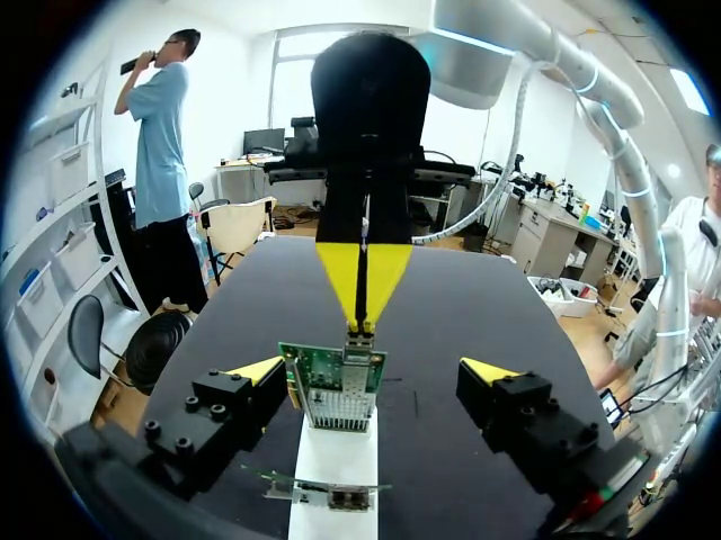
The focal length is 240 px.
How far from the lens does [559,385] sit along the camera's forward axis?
25.7 centimetres

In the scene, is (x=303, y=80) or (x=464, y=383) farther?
(x=303, y=80)

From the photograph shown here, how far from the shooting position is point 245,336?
0.302 metres

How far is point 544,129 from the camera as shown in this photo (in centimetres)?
193.1

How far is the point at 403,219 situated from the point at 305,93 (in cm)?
318.7

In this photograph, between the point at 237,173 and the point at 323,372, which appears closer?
the point at 323,372

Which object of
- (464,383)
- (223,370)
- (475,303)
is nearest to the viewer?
(464,383)

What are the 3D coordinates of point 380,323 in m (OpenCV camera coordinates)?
(0.014, 0.074, 0.359)

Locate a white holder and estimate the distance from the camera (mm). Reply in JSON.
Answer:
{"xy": [335, 451], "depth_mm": 186}

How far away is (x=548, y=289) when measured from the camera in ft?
4.907

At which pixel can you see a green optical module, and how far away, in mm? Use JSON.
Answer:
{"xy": [339, 388], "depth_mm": 153}

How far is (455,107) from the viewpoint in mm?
2149

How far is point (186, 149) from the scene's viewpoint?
5.006 feet

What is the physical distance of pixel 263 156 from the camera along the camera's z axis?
2291mm

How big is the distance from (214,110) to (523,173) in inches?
124.49

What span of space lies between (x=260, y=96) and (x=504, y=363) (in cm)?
350.2

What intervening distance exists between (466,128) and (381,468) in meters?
3.079

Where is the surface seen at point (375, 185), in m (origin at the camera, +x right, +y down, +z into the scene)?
(0.003, -0.055, 0.138)

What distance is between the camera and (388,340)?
0.331 metres
